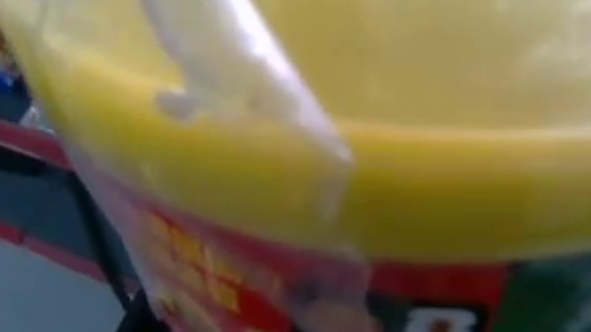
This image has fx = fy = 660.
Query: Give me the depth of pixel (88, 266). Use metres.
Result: 1.30 m.
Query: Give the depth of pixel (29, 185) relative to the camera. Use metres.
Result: 1.39 m.
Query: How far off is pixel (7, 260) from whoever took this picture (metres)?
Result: 1.40 m.
